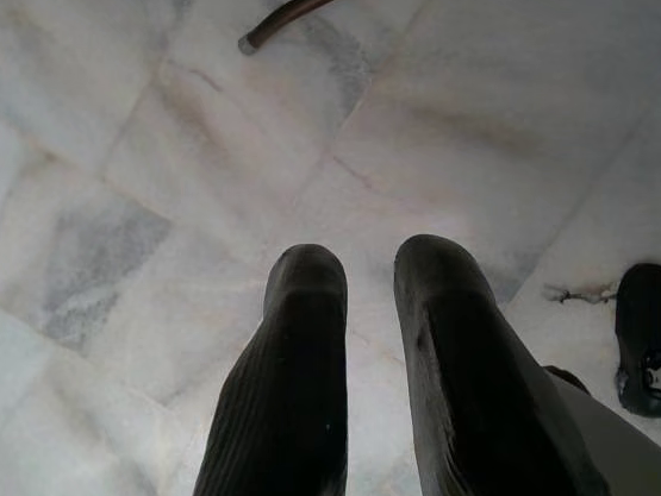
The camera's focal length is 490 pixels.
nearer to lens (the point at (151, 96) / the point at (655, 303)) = The point at (655, 303)
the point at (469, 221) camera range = 25.6 inches
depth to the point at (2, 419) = 30.1 inches
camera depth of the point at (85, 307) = 28.9 inches
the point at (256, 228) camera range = 27.2 inches
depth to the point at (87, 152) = 28.5 inches
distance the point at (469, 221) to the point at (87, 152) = 22.1 inches
